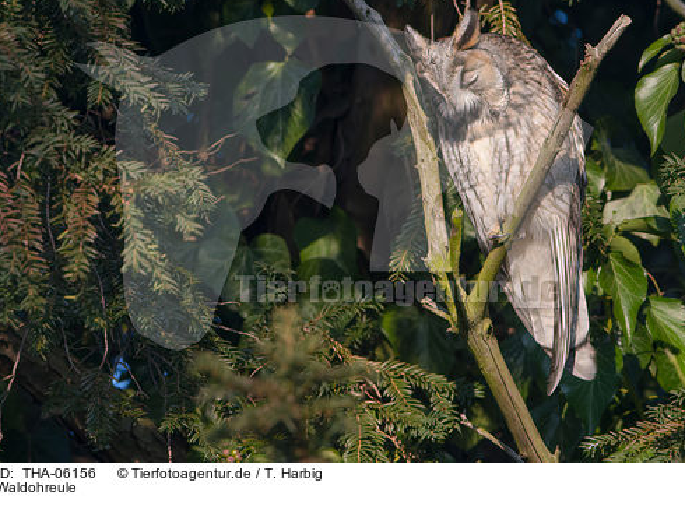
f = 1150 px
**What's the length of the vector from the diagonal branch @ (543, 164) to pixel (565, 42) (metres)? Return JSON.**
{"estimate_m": 0.49}

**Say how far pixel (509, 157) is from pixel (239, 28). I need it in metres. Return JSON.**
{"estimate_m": 0.34}

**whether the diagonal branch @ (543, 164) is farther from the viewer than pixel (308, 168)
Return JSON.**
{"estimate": false}

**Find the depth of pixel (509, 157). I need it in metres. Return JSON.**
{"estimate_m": 1.30}

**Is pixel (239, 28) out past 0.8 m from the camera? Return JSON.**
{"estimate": true}

